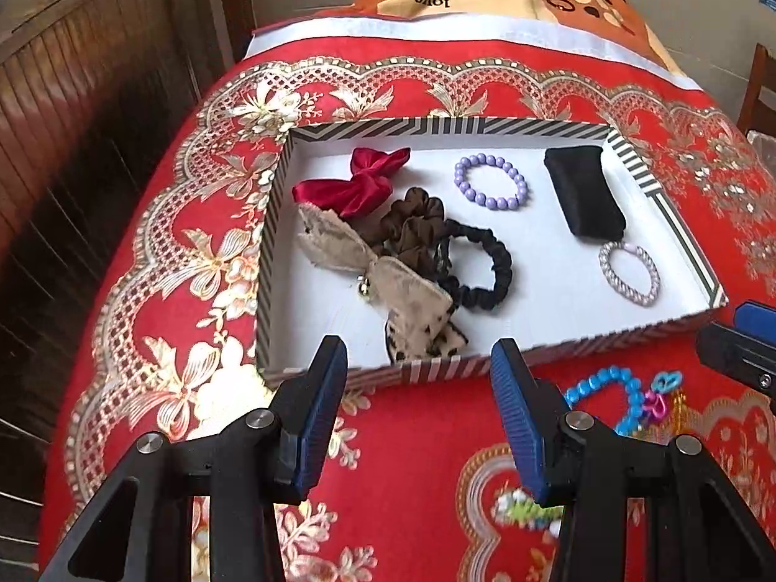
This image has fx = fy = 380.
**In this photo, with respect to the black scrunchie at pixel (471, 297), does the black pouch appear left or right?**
Right

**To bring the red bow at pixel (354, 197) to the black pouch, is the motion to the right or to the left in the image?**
Right

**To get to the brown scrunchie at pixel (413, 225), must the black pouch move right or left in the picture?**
Left

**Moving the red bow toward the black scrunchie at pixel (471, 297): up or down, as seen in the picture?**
Down

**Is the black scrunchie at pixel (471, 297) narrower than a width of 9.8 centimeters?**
Yes

